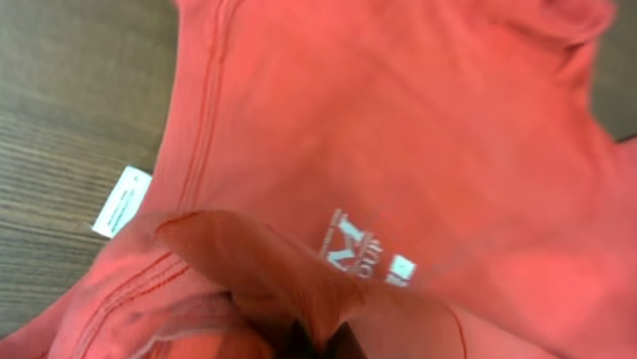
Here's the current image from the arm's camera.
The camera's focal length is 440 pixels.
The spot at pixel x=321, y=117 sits 0.250 m from the camera.
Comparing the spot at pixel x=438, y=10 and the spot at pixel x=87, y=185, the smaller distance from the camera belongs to the spot at pixel x=87, y=185.
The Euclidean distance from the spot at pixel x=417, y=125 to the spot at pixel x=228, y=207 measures 0.130 m.
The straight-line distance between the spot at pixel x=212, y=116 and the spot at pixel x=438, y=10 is 0.164 m.
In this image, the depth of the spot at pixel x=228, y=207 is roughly 0.225 m.
